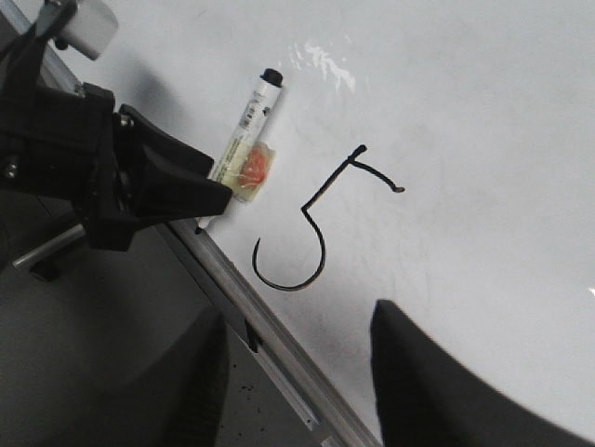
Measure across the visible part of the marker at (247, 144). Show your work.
Real size ~ 8.3 cm
Edges: (227, 185), (282, 76)
Apparent size = sqrt((282 - 227)**2 + (185 - 76)**2) = 122 px
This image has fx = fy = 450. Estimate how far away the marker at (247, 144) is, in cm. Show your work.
Depth = focal length * real size / apparent size = 450 * 8.3 / 122 = 30.6 cm
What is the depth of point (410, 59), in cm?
26.8
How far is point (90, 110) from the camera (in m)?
0.253
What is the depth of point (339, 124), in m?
0.294
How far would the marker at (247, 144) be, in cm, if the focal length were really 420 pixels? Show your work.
Depth = focal length * real size / apparent size = 420 * 8.3 / 122 = 28.6 cm
